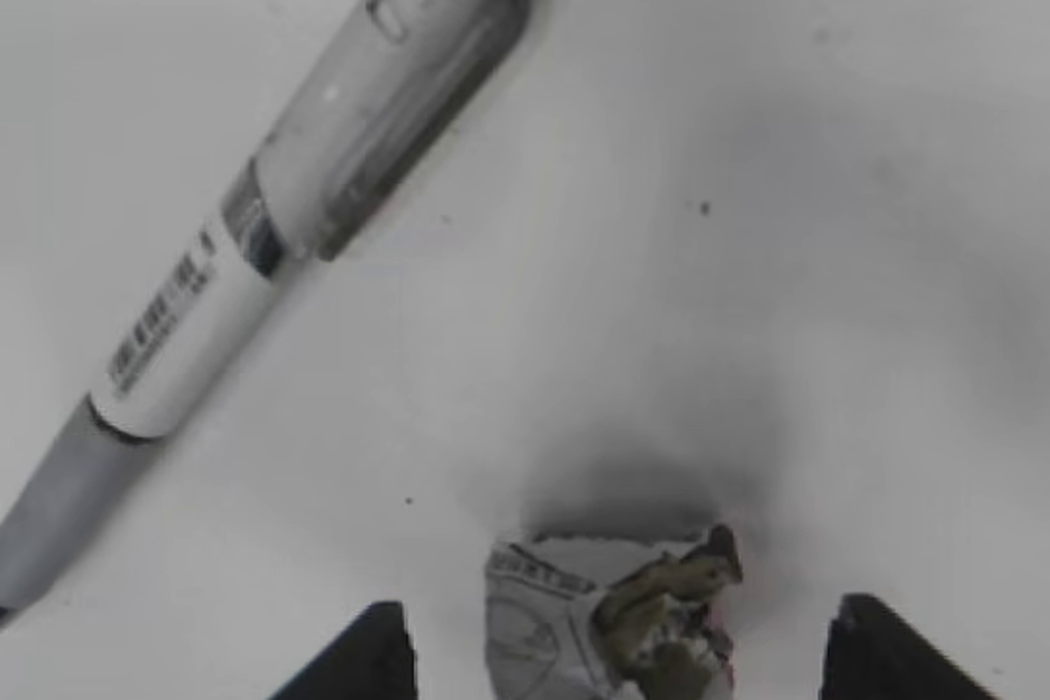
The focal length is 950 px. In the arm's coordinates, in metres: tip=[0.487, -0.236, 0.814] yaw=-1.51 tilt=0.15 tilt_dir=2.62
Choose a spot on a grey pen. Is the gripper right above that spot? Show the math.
Grey pen: at (407, 62)
Spot straight below the gripper: (613, 625)
Gap right in the picture ≈ -0.024 m
Gap up in the picture ≈ 0.064 m
Picture right, in the arm's axes = (cos(yaw), sin(yaw)) = (cos(-1.51), sin(-1.51)) = (0.061, -0.998)
Picture up, in the arm's axes = (-sin(yaw), cos(yaw)) = (0.998, 0.061)
Move = gap right · picture right + gap up · picture up = -0.024 · (0.061, -0.998) + 0.064 · (0.998, 0.061) = (0.062, 0.028) m
Target = tip + move = (0.487, -0.236) + (0.062, 0.028) = (0.549, -0.208) m
Distance to move = √(0.062² + 0.028²) = 0.068 m
Lined up (within 0.02 m)? 0.068 ≥ 0.02, so no
